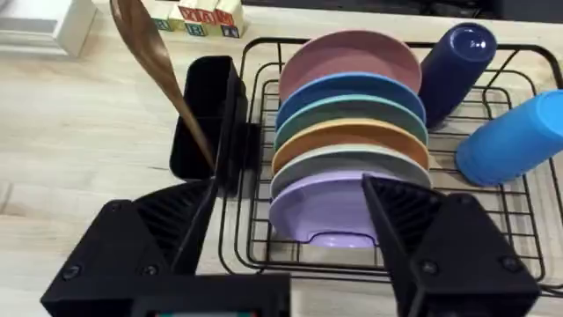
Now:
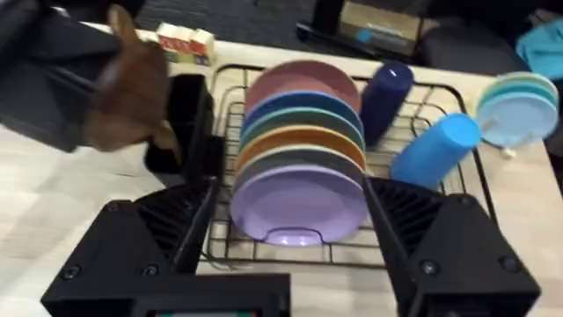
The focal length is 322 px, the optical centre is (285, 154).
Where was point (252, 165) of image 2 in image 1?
[288, 165]
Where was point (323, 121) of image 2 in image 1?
[373, 111]
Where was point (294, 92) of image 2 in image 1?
[337, 75]
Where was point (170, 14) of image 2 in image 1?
out of view
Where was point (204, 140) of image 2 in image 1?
[235, 132]
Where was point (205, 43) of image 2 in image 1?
[232, 12]
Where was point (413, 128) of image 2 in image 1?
[486, 100]
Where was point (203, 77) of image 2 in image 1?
[230, 59]
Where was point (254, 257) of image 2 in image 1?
[298, 260]
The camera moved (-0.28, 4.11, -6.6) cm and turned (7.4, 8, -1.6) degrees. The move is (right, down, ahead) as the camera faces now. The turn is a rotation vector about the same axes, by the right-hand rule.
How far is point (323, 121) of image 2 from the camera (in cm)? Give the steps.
In image 1: (373, 111)
Lens distortion: small
Without the rotation = (373, 111) rotated by (-7.4, -8, 1.6) degrees = (326, 155)
Parallax in y = 155 − 121 = 34 px
Pixels from centre = 155 − 154 = 1 px
Depth = (focal length × move down − pixels from centre × move ahead) ÷ parallax = (322 × 4.11 − 1 × (-6.6)) ÷ 34 = (1323.42 − (-6.6)) ÷ 34 = 1330.02 ÷ 34 = 39.1 cm
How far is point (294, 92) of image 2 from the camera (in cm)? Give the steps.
In image 1: (337, 75)
Lens distortion: small
Without the rotation = (337, 75) rotated by (-7.4, -8, 1.6) degrees = (292, 120)
Parallax in y = 120 − 92 = 28 px
Pixels from centre = 120 − 154 = -34 px
Depth = (focal length × move down − pixels from centre × move ahead) ÷ parallax = (322 × 4.11 − (-34) × (-6.6)) ÷ 28 = (1323.42 − 224.4) ÷ 28 = 1099.02 ÷ 28 = 39.3 cm
